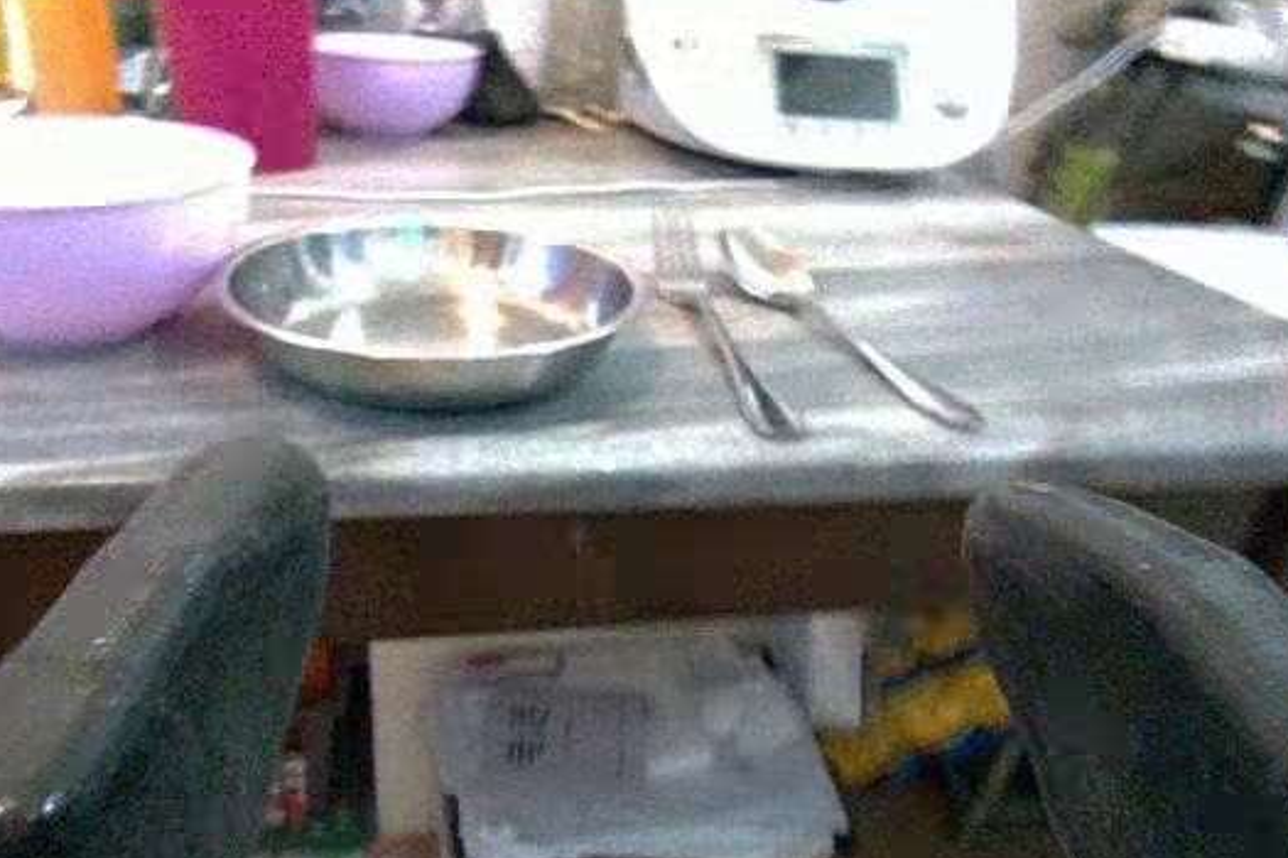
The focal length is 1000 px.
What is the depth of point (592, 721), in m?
0.84
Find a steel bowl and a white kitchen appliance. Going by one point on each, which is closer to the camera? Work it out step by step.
Steel bowl: at (420, 317), depth ≈ 40.4 cm
White kitchen appliance: at (786, 50), depth ≈ 71.2 cm
Comparison: 40.4 < 71.2
Closer to the camera: steel bowl
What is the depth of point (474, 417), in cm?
34.3
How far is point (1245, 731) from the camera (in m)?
0.06
